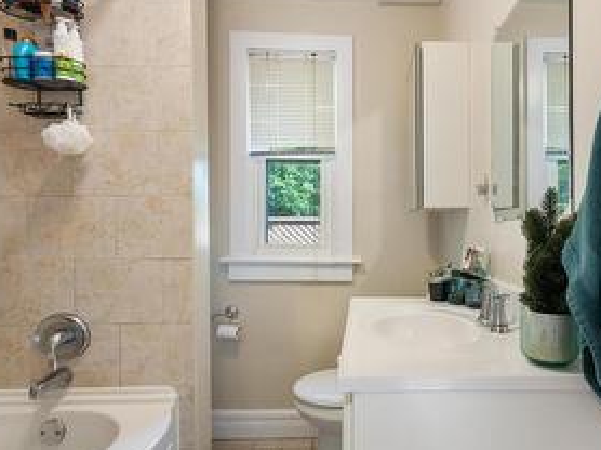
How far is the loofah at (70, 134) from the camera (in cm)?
162.7
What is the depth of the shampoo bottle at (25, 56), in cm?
156.6
